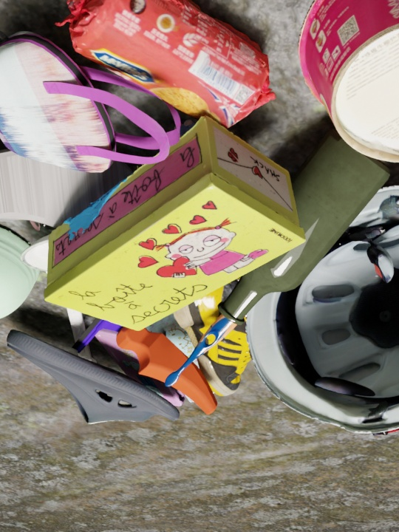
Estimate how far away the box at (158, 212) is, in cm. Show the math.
Edges: (79, 312), (275, 162)
True size across the view ~ 22.4 cm
Size in pixels = sqrt((275 - 79)**2 + (312 - 162)**2) = 247 px
Focal length ~ 680 px
Distance from the camera = focal length * true size / size in pixels = 680 * 22.4 / 247 = 61.7 cm
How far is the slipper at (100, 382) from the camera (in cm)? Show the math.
Edges: (6, 342), (179, 415)
True size across the view ~ 25.6 cm
Size in pixels = sqrt((179 - 6)**2 + (415 - 342)**2) = 188 px
Distance from the camera = focal length * true size / size in pixels = 680 * 25.6 / 188 = 92.6 cm
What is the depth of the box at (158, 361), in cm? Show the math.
Edges: (97, 333), (214, 410)
True size across the view ~ 20.0 cm
Size in pixels = sqrt((214 - 97)**2 + (410 - 333)**2) = 140 px
Distance from the camera = focal length * true size / size in pixels = 680 * 20.0 / 140 = 97.1 cm
